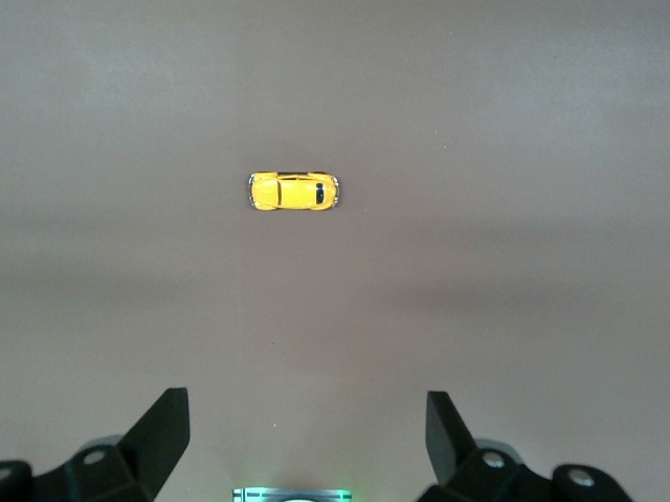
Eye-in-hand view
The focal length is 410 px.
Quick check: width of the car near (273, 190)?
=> About 44 mm.
